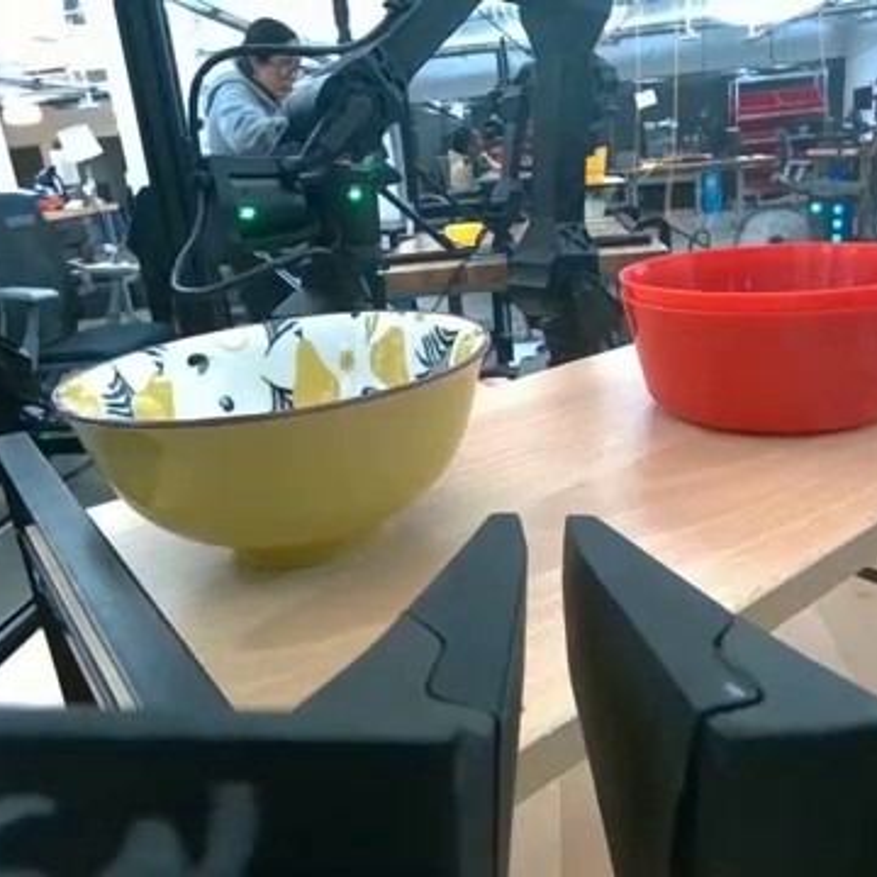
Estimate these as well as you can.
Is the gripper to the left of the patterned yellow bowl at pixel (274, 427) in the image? no
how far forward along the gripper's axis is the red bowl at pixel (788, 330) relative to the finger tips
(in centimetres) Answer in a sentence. The approach-axis offset between the TCP and the red bowl at pixel (788, 330) is 15.7 centimetres.
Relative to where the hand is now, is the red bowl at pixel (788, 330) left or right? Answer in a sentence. In the photo, the red bowl at pixel (788, 330) is found to the right of the gripper.
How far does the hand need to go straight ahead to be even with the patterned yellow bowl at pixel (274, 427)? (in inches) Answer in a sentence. The forward offset of the patterned yellow bowl at pixel (274, 427) from the gripper's fingertips along the approach axis is 2.5 inches.
